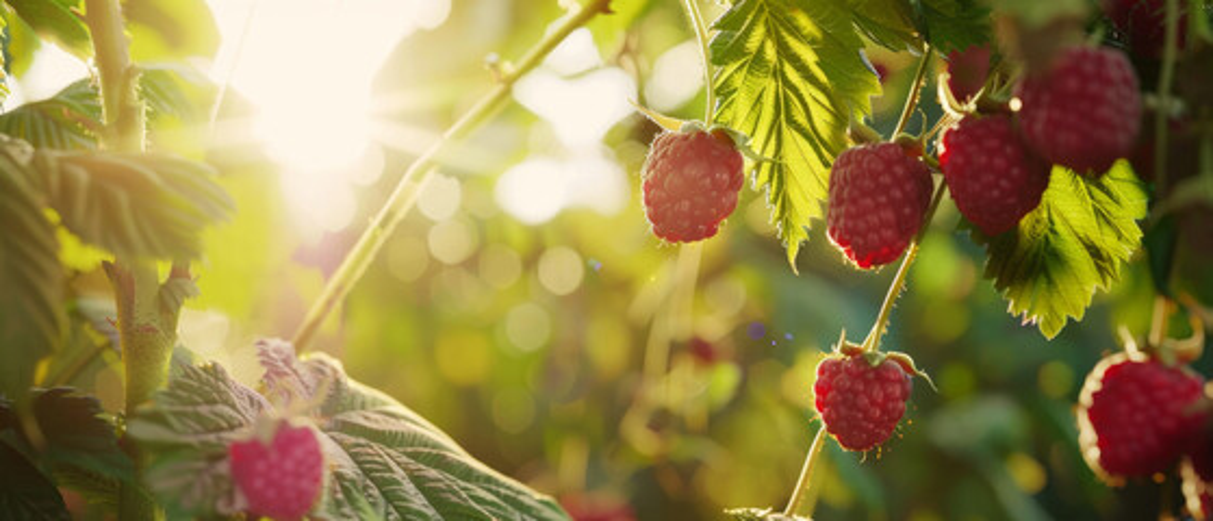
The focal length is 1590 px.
Side to side, the width of the ripe red raspberry at (1081, 109) is about 2 cm.
The estimated width of the raspberry at (1138, 417) is 2 cm.
Measured from the camera, the ripe red raspberry at (1081, 109) is 23 cm away.
